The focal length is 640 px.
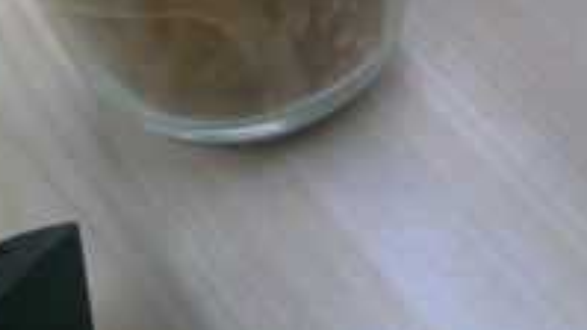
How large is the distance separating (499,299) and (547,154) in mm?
38

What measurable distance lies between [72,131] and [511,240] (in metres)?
0.106

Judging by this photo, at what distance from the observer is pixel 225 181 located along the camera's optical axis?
14.8 centimetres

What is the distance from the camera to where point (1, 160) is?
0.513 feet

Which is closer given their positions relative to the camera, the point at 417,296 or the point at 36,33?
the point at 417,296

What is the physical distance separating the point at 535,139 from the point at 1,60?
0.136 m

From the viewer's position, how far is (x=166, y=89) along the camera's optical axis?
5.41 inches

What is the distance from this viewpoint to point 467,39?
0.164m

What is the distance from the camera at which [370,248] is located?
0.446 feet

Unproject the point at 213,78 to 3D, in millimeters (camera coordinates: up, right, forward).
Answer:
(17, -16, 133)

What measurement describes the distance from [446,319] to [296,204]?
0.041 meters

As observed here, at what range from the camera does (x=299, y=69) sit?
13.5 cm

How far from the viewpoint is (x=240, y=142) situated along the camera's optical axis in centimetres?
15.4

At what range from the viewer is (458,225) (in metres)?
0.137

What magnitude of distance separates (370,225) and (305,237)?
1.4cm

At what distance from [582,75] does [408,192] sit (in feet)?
0.184

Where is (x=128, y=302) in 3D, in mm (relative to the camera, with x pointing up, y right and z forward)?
(-29, -34, 134)

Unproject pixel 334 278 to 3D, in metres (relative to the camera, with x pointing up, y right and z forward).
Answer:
(-0.024, 0.009, 0.133)

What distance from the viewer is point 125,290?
0.136 meters
